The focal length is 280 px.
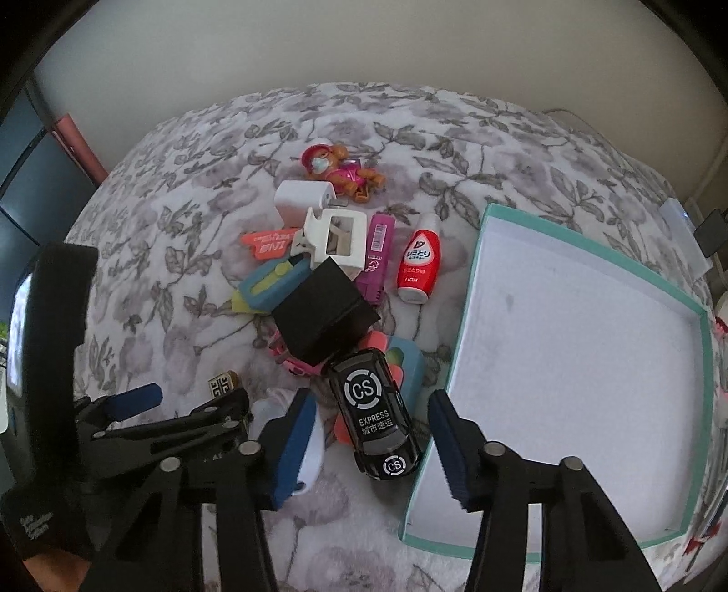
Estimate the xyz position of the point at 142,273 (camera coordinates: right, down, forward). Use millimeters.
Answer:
(-266, -56, 245)

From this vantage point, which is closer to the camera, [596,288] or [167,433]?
[167,433]

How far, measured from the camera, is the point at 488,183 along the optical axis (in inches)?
9.16

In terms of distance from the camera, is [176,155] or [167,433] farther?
[176,155]

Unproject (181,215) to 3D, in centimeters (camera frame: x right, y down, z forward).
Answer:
(-23.1, -13.0, 27.0)

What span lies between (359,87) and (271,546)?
588 millimetres

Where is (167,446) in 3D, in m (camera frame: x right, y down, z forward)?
(-0.082, 0.051, 0.083)

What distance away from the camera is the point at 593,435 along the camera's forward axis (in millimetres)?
140

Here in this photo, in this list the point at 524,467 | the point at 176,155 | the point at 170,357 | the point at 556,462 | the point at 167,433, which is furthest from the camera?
the point at 176,155

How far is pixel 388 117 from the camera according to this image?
29.2cm

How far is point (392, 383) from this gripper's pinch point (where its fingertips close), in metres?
0.01

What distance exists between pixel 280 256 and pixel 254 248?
0.101 feet

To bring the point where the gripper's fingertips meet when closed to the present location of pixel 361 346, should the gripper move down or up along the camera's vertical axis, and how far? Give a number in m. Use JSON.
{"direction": "up", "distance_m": 0.021}

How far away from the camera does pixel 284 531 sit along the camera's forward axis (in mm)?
143

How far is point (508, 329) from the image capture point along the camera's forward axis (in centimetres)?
17.8

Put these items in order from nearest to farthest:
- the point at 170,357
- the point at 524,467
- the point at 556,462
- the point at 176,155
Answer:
the point at 524,467, the point at 556,462, the point at 170,357, the point at 176,155

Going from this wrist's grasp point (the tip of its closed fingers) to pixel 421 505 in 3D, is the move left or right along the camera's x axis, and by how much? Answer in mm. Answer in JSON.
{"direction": "right", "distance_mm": 31}

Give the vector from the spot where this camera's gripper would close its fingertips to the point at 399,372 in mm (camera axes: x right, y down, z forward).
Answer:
(17, -6, 31)

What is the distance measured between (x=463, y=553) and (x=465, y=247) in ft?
0.70

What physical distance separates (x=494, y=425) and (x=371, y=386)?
8.9cm

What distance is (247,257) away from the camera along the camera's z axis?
0.23 meters

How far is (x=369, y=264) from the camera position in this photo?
200mm

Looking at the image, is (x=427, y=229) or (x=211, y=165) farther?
(x=211, y=165)

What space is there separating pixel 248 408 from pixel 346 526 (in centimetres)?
10.0

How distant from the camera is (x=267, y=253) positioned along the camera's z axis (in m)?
0.20

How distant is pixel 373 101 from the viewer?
0.32 metres

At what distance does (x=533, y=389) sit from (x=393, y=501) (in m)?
0.12
